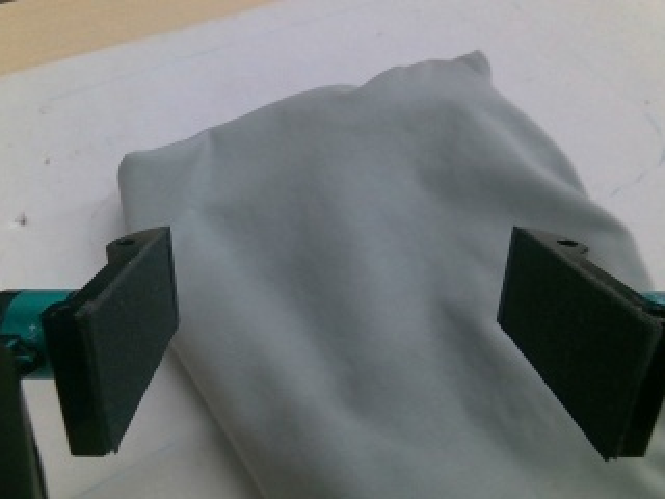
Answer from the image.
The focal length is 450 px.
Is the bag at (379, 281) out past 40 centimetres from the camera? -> nope
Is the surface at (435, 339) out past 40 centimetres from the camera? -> nope
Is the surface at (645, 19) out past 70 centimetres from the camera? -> nope
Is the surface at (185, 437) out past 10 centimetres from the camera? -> yep
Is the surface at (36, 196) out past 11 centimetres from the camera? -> yep
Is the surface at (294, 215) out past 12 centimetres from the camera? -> yep
